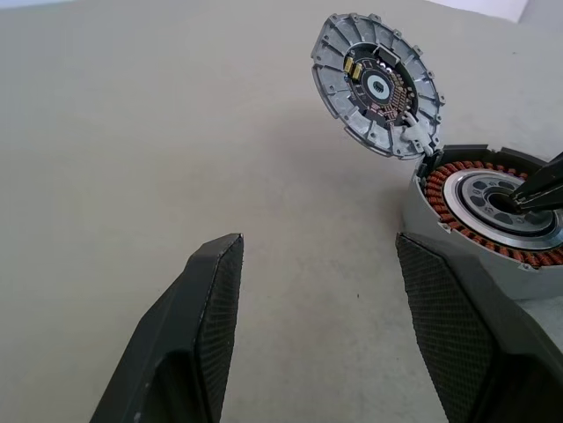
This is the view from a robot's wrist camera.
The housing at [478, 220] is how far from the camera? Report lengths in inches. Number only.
6.4

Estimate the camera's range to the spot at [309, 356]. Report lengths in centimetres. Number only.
13.7

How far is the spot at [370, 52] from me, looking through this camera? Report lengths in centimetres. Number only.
20.3

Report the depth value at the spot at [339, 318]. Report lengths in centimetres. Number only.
14.9

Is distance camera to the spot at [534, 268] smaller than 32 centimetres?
Yes

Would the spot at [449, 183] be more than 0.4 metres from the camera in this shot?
No

